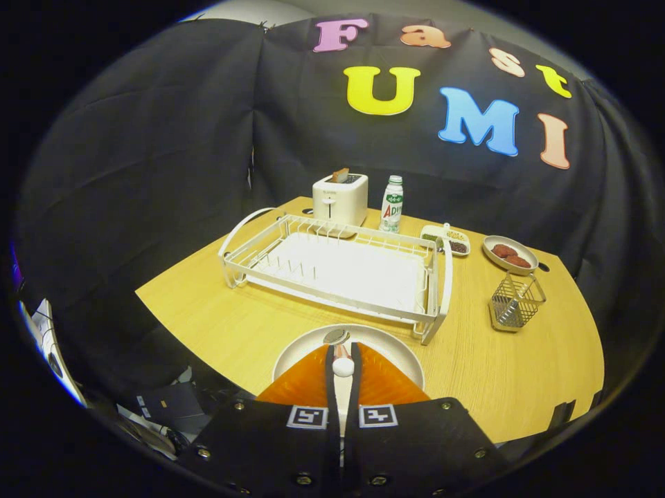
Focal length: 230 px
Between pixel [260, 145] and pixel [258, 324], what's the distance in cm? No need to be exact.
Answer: 95 cm
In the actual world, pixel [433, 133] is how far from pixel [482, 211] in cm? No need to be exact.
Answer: 42 cm
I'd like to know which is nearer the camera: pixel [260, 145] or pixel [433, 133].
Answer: Pixel [433, 133]
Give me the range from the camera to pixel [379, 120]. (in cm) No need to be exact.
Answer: 76 cm
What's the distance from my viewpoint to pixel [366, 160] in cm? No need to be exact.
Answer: 86 cm
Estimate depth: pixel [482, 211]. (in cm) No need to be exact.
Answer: 79 cm
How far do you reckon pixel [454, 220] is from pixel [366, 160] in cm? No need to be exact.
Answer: 47 cm
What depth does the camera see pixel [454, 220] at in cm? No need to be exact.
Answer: 85 cm
